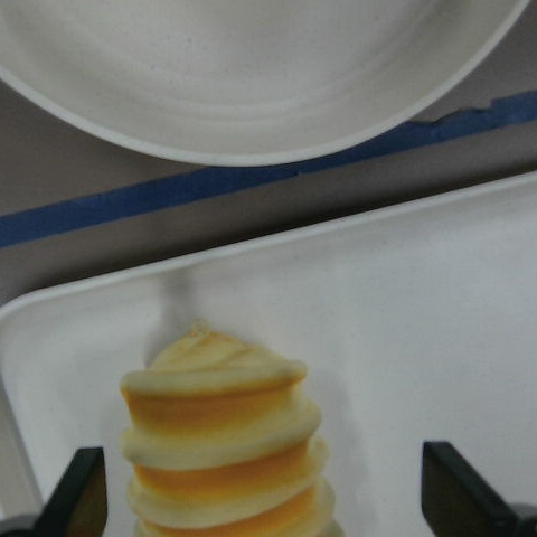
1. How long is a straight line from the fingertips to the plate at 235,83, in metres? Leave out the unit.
0.116
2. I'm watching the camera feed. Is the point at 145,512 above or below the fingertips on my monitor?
below
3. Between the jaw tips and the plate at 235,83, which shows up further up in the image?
the plate at 235,83
